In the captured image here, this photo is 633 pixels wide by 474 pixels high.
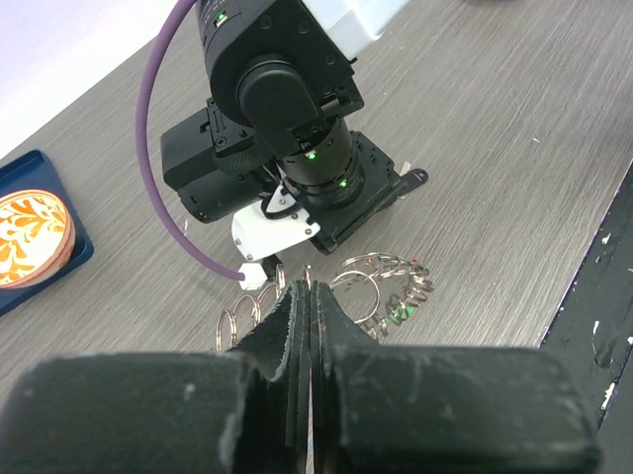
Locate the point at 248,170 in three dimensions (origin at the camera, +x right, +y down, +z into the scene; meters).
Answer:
(-0.043, -0.043, 0.243)

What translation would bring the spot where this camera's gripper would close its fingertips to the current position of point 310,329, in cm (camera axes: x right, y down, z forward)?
(0.2, 0.4, -5.5)

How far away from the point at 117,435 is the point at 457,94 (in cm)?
54.0

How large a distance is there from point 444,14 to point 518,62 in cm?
14.2

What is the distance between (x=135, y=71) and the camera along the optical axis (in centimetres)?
59.8

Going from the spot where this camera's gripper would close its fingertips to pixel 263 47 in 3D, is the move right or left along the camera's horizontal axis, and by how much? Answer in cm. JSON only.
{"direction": "left", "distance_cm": 2.1}

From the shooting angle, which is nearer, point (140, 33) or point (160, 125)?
point (160, 125)

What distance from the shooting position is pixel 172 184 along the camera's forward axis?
0.812ft

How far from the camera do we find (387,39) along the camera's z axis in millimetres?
560

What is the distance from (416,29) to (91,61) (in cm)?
50.9

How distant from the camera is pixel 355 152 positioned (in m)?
0.29

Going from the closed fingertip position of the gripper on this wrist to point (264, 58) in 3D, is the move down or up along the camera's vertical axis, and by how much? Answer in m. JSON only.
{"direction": "up", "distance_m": 0.100}

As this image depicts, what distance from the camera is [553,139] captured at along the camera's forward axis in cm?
44.2

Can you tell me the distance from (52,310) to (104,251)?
81 mm

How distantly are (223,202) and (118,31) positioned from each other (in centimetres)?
54.5

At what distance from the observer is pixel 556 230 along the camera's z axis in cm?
39.0

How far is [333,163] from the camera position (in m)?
0.26

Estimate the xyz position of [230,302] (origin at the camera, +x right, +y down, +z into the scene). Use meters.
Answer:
(-0.088, 0.065, 0.397)

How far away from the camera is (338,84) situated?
201 millimetres

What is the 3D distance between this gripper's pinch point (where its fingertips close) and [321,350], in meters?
0.07

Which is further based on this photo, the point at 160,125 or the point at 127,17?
the point at 127,17

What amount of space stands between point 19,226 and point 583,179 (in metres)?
0.63

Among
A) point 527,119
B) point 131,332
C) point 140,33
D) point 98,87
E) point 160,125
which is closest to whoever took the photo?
point 131,332

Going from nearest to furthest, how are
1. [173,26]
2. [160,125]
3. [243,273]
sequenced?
1. [173,26]
2. [243,273]
3. [160,125]

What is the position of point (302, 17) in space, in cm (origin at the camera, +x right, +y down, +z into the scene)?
(-0.7, -9.6, 16.7)

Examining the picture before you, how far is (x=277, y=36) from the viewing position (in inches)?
6.75

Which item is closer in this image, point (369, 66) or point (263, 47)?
point (263, 47)
